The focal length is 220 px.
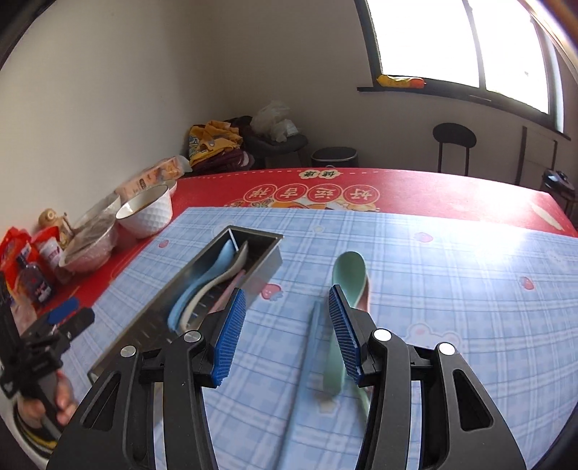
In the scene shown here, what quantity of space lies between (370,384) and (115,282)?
17.23 inches

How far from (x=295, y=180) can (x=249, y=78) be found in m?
0.998

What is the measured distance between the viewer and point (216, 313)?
0.313 feet

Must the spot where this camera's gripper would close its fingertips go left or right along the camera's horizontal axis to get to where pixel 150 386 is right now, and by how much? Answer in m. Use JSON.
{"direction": "left", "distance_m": 0.053}

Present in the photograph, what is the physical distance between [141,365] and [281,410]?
137 mm

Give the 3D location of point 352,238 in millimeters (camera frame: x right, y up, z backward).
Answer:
(95, 2, -304)

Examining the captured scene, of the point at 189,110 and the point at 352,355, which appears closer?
the point at 352,355

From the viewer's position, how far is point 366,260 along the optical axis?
26.7cm

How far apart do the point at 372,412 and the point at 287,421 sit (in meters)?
0.135

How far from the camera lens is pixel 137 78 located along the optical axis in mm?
591

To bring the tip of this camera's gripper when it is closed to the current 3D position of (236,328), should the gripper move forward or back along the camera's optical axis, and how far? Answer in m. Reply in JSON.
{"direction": "back", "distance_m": 0.032}

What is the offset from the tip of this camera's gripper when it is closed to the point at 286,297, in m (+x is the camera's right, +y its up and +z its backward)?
(0.001, -0.028, -0.117)

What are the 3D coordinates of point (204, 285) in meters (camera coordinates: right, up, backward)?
(-0.100, -0.056, -0.263)

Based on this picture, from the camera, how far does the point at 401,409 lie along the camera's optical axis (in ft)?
0.134

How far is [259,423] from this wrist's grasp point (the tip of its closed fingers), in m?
0.117

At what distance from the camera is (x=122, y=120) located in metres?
0.600

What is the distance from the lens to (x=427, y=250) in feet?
0.831

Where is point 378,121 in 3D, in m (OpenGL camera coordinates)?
(0.486, 0.619, -0.971)

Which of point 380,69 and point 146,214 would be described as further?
point 380,69

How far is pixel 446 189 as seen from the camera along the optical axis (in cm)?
36.1

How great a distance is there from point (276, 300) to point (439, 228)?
26.2 cm

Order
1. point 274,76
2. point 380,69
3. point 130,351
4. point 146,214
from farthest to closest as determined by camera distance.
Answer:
point 274,76, point 380,69, point 146,214, point 130,351

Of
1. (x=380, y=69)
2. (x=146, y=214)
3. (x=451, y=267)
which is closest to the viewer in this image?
(x=451, y=267)

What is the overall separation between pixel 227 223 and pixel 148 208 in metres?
0.174

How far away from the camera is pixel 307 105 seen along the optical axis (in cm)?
105.5

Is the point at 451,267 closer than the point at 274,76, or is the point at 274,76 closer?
the point at 451,267

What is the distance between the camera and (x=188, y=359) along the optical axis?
6.3 centimetres
